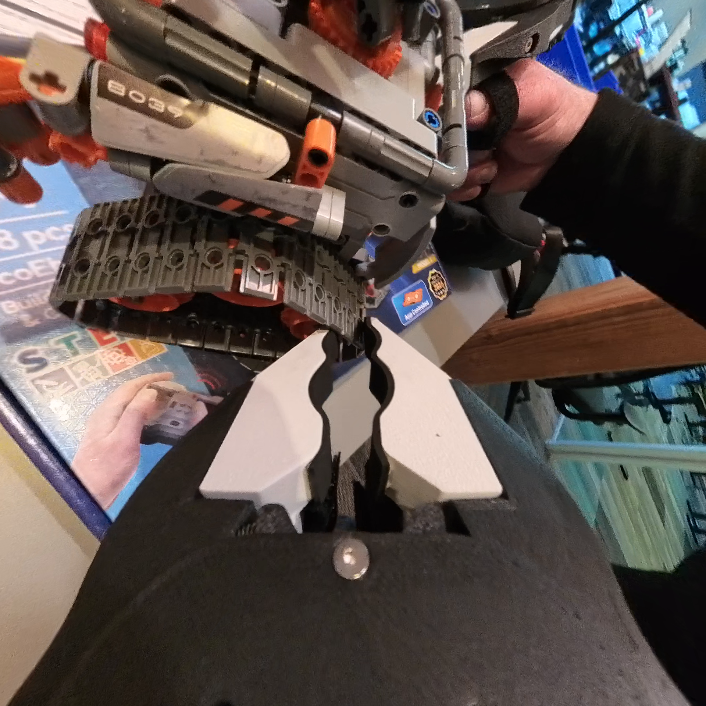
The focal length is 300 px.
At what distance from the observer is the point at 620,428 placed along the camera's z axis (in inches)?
131.72

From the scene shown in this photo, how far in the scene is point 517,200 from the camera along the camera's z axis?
14.25 inches

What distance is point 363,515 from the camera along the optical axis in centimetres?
24.3

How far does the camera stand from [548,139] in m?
0.218

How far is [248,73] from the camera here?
0.213 ft

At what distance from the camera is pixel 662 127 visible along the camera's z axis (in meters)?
0.210

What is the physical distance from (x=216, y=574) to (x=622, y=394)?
4498 millimetres

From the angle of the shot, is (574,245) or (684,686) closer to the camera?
(684,686)

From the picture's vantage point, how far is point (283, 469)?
0.221 ft

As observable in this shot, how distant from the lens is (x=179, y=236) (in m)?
0.092

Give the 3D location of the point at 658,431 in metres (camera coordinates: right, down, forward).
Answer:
(3.945, 1.013, 3.822)

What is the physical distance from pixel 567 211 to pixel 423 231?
22.9 cm

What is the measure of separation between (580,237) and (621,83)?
118.93 inches

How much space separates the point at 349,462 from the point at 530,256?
0.407m

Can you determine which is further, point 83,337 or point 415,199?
point 83,337

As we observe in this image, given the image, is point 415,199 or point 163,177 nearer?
point 163,177

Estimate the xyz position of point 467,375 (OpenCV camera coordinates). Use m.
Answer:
(0.375, 0.075, 0.969)

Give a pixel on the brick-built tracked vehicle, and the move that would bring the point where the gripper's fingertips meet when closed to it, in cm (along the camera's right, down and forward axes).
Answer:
(244,152), offset (-2.5, -3.1, -8.3)
